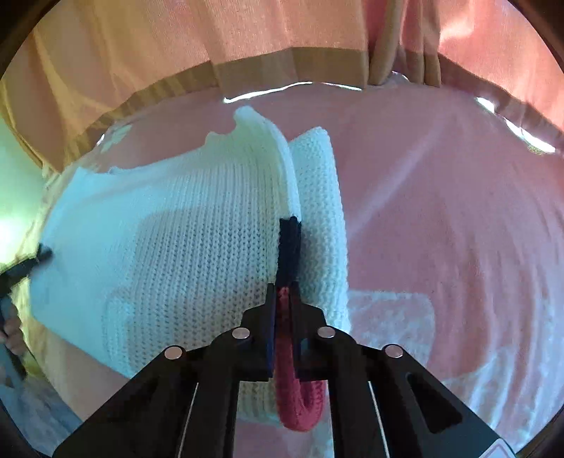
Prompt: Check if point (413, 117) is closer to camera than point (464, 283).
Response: no

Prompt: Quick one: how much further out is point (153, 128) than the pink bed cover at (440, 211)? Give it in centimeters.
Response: About 17.5cm.

